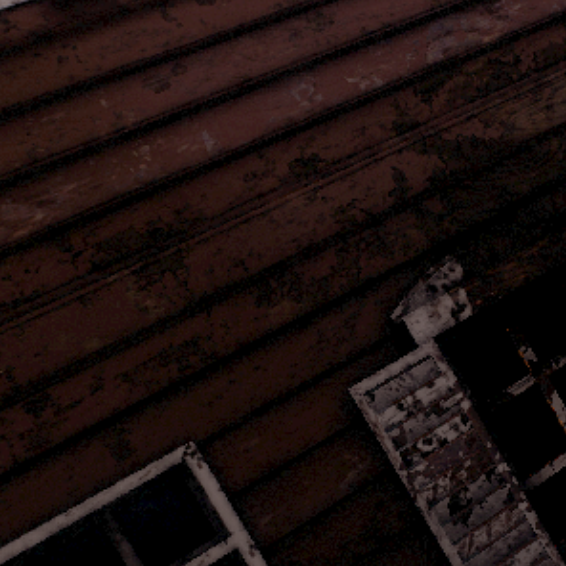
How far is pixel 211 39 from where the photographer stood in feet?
8.43

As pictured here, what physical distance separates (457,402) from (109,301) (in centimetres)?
127

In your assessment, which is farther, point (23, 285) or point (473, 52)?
point (473, 52)

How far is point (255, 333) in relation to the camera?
224 centimetres

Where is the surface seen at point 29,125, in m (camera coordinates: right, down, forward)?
(-0.83, -0.50, 2.41)

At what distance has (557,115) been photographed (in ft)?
8.69

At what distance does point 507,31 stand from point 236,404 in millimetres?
1971

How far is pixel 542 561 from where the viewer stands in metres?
2.00

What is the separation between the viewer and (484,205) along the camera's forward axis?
2489 mm

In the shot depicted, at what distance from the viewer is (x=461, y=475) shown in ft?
6.86

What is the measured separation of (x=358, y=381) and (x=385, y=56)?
4.39ft

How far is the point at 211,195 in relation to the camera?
2.40 m

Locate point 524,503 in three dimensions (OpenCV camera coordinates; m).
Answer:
(0.89, 0.81, 2.06)

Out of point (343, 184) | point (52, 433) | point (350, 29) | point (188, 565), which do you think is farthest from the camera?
point (350, 29)

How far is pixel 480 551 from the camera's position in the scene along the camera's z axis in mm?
2014

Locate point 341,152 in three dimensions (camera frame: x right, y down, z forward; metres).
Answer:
(0.25, -0.49, 2.51)

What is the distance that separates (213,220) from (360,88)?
81 centimetres

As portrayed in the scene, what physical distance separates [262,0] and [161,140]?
28.0 inches

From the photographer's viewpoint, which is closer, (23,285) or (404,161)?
(23,285)

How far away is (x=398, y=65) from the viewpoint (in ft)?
8.65

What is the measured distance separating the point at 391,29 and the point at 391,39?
1.3 inches

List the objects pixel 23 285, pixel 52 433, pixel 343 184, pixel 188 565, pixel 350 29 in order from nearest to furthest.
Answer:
1. pixel 188 565
2. pixel 52 433
3. pixel 23 285
4. pixel 343 184
5. pixel 350 29
